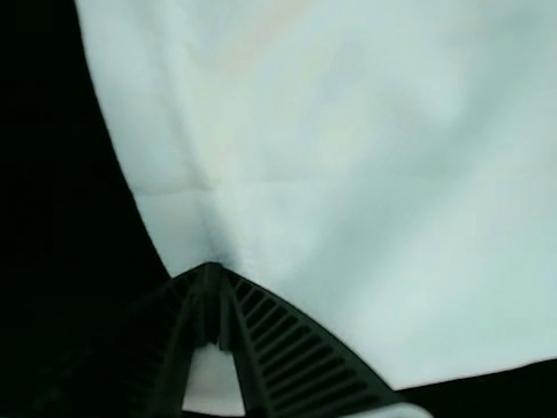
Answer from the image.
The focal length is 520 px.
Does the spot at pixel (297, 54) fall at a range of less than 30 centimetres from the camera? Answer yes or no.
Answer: Yes.
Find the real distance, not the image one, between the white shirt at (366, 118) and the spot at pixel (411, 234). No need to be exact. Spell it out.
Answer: Four centimetres.
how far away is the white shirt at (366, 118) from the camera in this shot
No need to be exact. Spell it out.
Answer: Fifteen centimetres.
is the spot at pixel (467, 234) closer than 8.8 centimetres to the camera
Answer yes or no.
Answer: No.
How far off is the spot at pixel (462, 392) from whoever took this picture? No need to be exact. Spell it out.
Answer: Sixteen centimetres.
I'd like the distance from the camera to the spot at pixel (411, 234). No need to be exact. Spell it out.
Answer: Sixteen centimetres.
